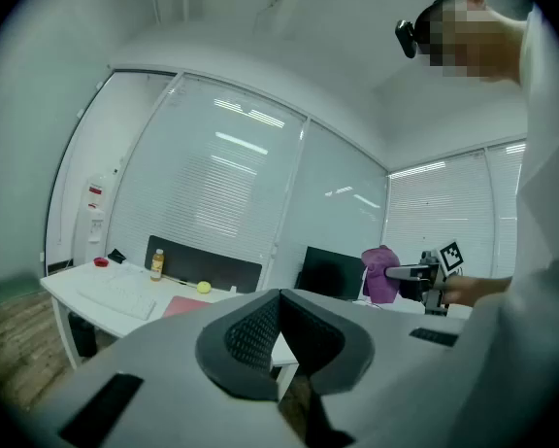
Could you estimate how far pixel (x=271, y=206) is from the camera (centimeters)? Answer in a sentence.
Pixel (x=271, y=206) lies at roughly 109 centimeters from the camera.

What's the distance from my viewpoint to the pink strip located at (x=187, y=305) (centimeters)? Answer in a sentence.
The pink strip located at (x=187, y=305) is at a depth of 63 centimeters.

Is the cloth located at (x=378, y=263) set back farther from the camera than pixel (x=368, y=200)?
No

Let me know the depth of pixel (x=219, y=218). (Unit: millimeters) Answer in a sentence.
Pixel (x=219, y=218) appears at a camera distance of 962 millimeters.

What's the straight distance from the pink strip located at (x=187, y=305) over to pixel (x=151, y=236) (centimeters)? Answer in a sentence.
The 3D distance between the pink strip located at (x=187, y=305) and pixel (x=151, y=236) comes to 51 centimeters.

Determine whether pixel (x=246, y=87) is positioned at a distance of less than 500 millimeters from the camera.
No

